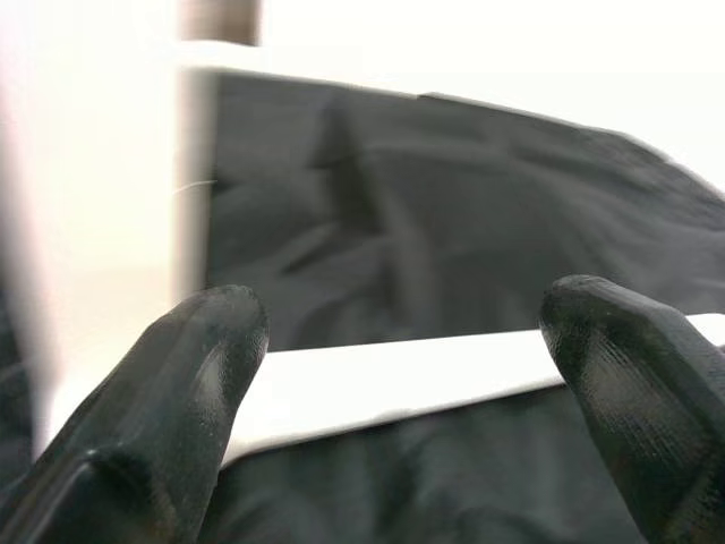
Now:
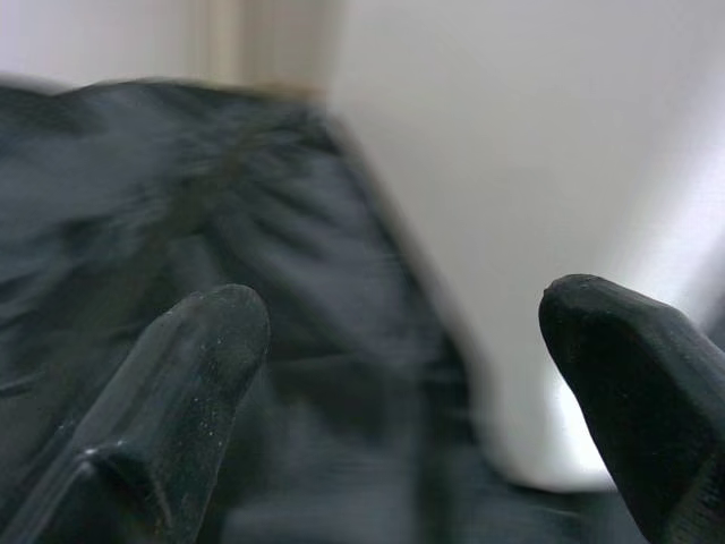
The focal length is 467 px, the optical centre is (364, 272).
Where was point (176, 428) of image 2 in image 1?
on the gripper
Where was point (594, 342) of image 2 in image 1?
on the gripper
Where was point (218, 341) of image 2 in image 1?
on the gripper
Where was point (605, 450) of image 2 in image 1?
on the gripper
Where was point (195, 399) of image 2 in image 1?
on the gripper
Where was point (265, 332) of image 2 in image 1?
on the gripper
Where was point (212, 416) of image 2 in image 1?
on the gripper
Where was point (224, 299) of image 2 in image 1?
on the gripper
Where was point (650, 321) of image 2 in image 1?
on the gripper
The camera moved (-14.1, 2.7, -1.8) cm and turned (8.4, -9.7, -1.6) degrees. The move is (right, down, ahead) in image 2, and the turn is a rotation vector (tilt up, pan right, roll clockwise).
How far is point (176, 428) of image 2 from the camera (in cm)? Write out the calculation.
Same point in image 1: it moves with the camera, so can't triangulate
Depth ≈ 6.1 cm
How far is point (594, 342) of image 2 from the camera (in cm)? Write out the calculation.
Same point in image 1: it moves with the camera, so can't triangulate
Depth ≈ 8.1 cm
